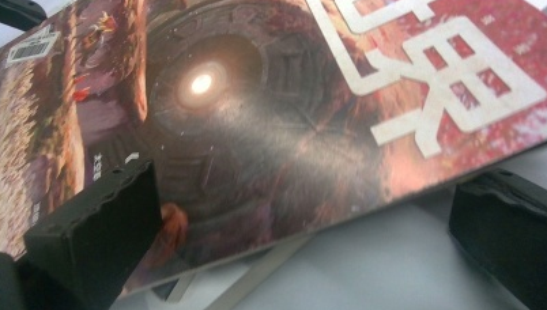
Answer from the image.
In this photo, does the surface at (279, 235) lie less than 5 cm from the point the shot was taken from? no
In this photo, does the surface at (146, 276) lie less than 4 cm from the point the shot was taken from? no
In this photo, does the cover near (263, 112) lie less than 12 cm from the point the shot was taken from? yes
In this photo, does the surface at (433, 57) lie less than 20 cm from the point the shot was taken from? yes
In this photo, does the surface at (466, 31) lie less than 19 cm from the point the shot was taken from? yes
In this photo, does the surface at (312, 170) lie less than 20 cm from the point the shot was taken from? yes
